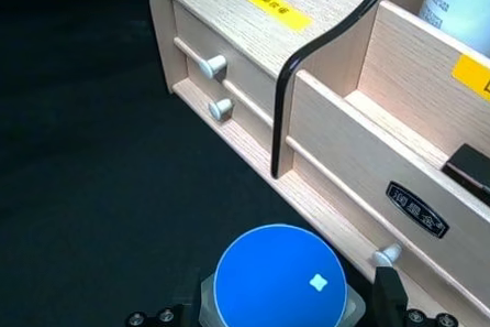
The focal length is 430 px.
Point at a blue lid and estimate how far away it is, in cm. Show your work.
Location: (281, 289)
Edges: (214, 289), (346, 289)
Apparent span = 346 − 214 = 132 px
Physical span ≈ 5.2 cm
Depth = focal length × physical span / apparent span = 430 × 5.2 / 132 = 16.9 cm
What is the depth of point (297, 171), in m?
0.263
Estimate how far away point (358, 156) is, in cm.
19.6
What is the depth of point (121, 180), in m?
0.267
